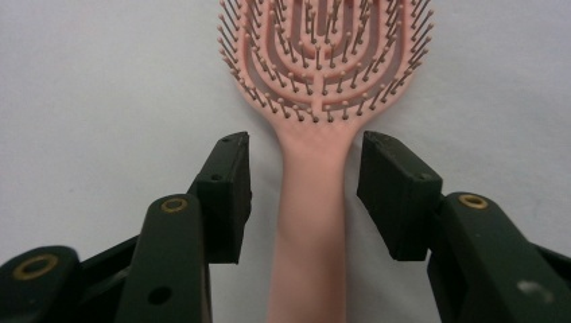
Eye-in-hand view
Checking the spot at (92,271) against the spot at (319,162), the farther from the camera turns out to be the spot at (319,162).
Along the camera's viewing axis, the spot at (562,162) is 4 in out.
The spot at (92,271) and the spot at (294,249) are 2 in apart.
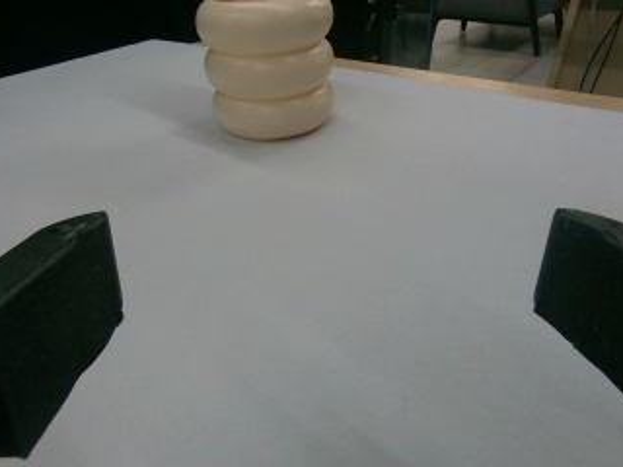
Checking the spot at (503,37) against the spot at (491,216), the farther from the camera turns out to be the spot at (503,37).
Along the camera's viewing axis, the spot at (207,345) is 7 in out.
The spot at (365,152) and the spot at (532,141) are 5 in apart.
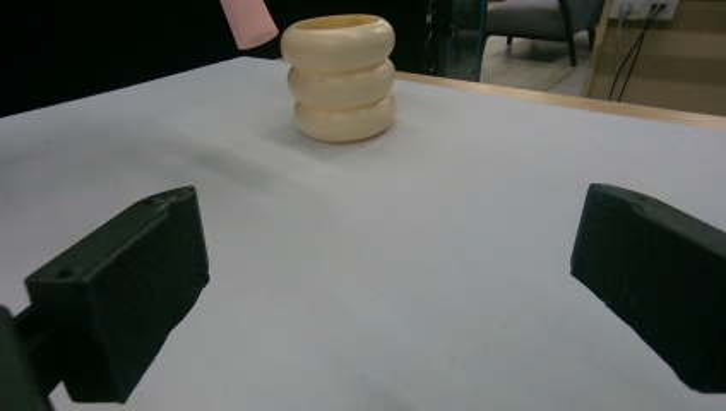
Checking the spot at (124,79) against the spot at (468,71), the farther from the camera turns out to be the spot at (468,71).
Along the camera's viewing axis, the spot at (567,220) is 9 in out.
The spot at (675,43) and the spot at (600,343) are 57 in apart.
